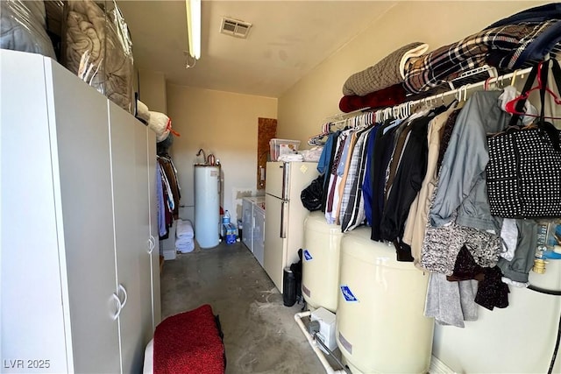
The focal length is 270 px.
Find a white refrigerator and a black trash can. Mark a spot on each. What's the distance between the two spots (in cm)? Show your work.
White refrigerator: pixel (284, 215), depth ≈ 296.0 cm
Black trash can: pixel (288, 287), depth ≈ 292.1 cm
Difference in the image plane ≈ 77.8 cm
Depth difference = 296.0 − 292.1 = 3.9 cm
Straight-line distance = √(difference in the image plane² + depth difference²) = √(77.8² + 3.9²) = 77.9 cm
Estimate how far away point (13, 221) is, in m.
1.02
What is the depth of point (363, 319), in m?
1.94
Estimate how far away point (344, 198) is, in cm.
227.1
